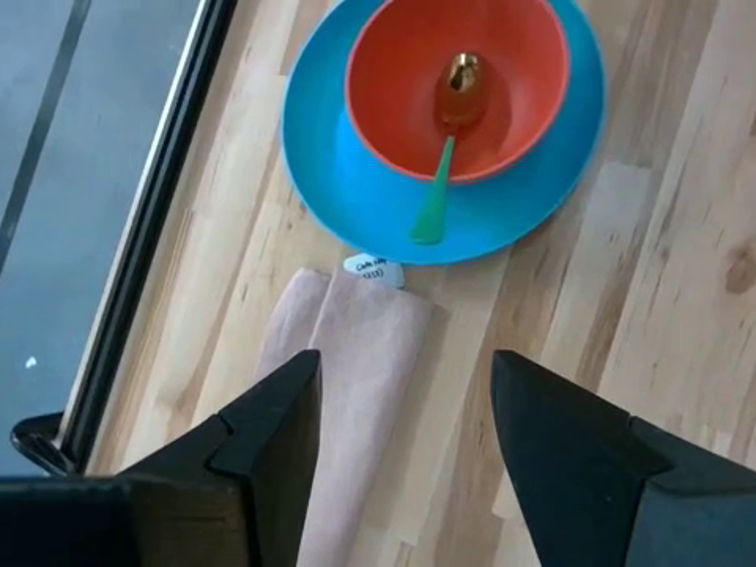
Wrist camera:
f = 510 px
the blue plate seen at 363,199 distance along gripper axis = 33cm.
the green-handled spoon seen at 462,93 distance along gripper axis = 32cm.
the red bowl seen at 419,30 distance along gripper axis = 33cm.
the beige napkin seen at 370,317 distance along gripper axis = 28cm.
the small white label seen at 381,270 distance along gripper axis = 30cm.
